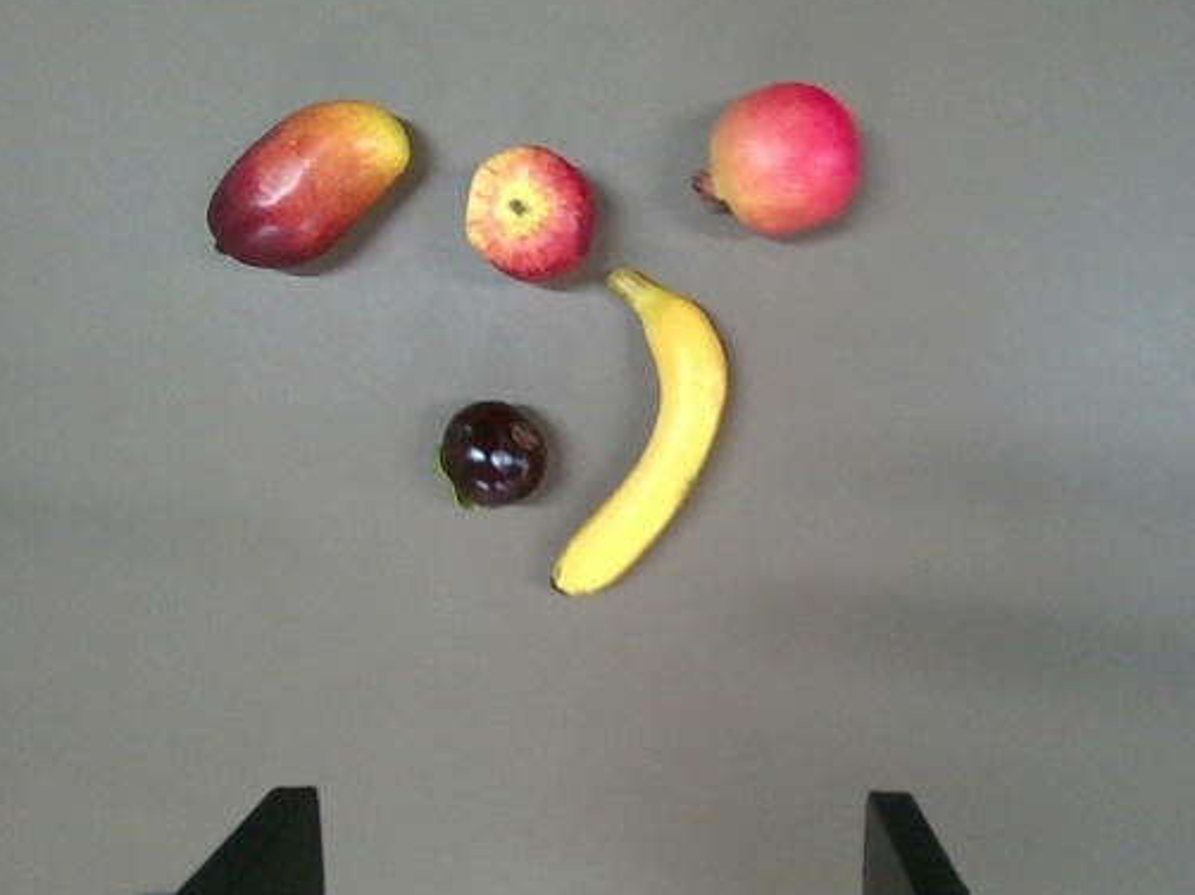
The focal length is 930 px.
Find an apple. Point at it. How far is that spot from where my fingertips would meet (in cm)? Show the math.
Where the fingertips would meet: at (592, 839), depth ~ 16.4 cm
Apple: at (529, 220), depth ~ 47.6 cm
Forward = object depth - fingertip depth = 47.6 - 16.4 = 31.2 cm
Right of the fingertips ~ -5.2 cm
Down from the fingertips ~ -20.2 cm
Total distance = sqrt(forward**2 + right**2 + down**2) = sqrt(31.2**2 + (-5.2)**2 + (-20.2)**2) = 37.5 cm
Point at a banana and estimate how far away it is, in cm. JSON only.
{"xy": [646, 503], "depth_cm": 52.0}
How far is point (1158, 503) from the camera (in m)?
0.533
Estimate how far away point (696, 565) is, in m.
0.560
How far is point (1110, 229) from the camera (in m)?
0.513
